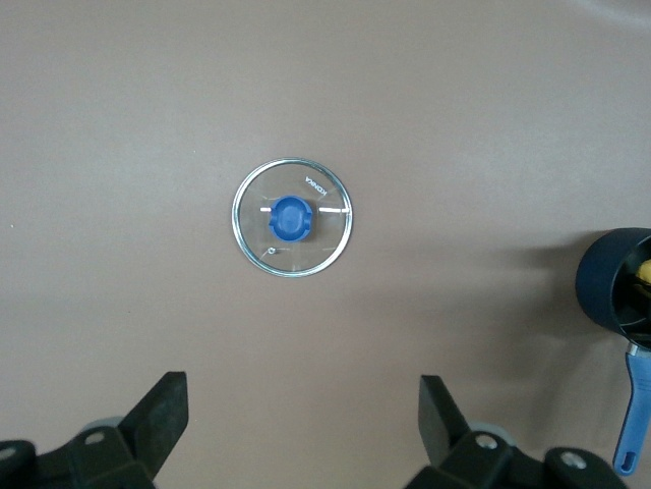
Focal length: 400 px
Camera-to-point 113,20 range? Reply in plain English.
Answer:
Point 113,20 is at a depth of 53.7 cm.
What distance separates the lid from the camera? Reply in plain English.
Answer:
Along the camera's viewing axis, the lid is 51.7 cm out.
